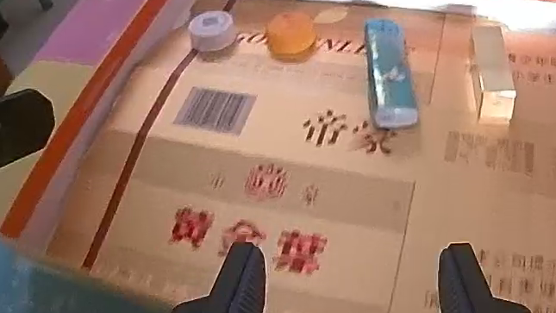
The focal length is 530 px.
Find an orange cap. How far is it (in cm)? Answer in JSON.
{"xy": [290, 35], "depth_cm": 31.4}
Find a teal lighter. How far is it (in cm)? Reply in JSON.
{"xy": [390, 74], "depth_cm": 28.0}
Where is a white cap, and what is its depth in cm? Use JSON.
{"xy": [211, 31], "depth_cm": 31.8}
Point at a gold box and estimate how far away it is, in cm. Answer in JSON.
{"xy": [493, 74], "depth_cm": 26.8}
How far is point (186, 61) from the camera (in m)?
0.314
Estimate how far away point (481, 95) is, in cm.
26.2
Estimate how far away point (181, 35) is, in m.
0.338
